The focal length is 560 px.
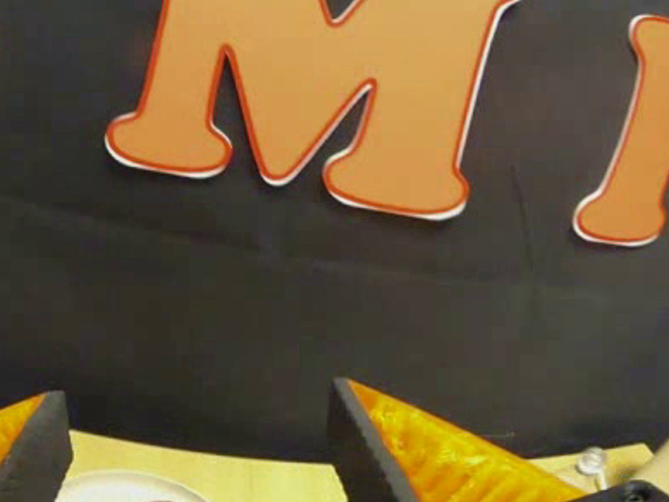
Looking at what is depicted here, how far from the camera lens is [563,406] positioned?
77.0 centimetres

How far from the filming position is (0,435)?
0.360 ft

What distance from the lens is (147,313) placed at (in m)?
0.585

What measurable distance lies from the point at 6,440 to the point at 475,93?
1.691 ft

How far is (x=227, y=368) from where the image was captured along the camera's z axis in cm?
63.2

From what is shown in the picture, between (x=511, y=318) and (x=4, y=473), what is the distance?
25.14 inches

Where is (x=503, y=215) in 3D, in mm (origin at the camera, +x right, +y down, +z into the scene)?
(188, -38, 590)

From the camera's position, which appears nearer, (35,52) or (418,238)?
(35,52)

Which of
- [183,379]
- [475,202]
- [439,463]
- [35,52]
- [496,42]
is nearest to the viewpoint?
[439,463]

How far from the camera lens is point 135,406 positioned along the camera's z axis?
25.72 inches

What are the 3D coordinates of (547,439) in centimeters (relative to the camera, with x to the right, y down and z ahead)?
(36.1, 35.0, 80.4)

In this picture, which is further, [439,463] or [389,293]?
[389,293]

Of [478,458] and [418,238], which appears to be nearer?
[478,458]

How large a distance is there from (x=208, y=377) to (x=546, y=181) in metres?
0.462

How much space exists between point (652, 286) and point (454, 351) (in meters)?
0.314

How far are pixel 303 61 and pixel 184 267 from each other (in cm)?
26.8

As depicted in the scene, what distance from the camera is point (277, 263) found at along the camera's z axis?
22.53 inches

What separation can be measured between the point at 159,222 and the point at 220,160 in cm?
9.9

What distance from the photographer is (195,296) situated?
0.579 m

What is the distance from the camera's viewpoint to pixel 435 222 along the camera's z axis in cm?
57.8

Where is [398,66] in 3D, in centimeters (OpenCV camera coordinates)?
(6.6, -19.2, 48.9)

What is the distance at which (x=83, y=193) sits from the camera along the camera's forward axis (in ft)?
1.670

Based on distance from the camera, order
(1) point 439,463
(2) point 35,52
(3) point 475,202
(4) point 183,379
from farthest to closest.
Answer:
(4) point 183,379 > (3) point 475,202 > (2) point 35,52 > (1) point 439,463
